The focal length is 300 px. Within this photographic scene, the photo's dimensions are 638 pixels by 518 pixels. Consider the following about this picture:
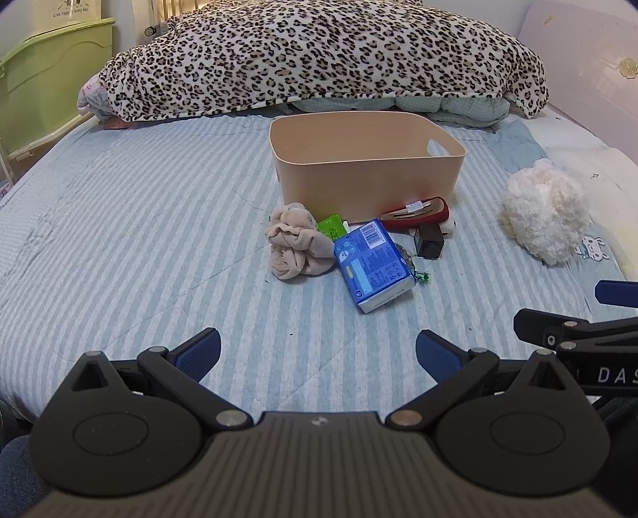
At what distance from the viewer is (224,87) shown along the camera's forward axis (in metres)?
0.708

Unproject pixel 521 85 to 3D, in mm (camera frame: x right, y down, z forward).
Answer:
(640, -554, 662)

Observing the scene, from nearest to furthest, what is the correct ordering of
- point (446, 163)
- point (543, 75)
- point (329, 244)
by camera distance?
point (329, 244) < point (446, 163) < point (543, 75)

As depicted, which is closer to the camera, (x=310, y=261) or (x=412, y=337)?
(x=412, y=337)

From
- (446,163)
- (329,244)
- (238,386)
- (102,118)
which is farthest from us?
(102,118)

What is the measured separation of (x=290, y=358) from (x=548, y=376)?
258 millimetres

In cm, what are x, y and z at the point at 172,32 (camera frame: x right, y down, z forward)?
(-50.0, -76.8, 69.1)

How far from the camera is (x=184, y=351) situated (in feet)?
0.350

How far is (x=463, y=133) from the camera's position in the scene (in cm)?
72.8

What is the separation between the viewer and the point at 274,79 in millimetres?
697

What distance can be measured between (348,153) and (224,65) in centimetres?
47.4

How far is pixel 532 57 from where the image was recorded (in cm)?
57.2

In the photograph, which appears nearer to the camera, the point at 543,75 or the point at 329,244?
the point at 329,244

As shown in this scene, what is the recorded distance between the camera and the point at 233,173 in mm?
546

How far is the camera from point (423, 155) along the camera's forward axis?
54.0 centimetres

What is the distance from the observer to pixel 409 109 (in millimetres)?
818

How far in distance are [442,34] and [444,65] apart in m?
0.099

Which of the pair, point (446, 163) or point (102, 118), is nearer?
point (446, 163)

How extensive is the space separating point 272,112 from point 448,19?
0.605 meters

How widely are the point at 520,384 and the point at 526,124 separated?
3.228 ft

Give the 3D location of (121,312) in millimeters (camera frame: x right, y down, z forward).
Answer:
(-258, 68, 320)

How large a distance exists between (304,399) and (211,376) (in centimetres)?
9.9

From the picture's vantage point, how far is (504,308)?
337mm
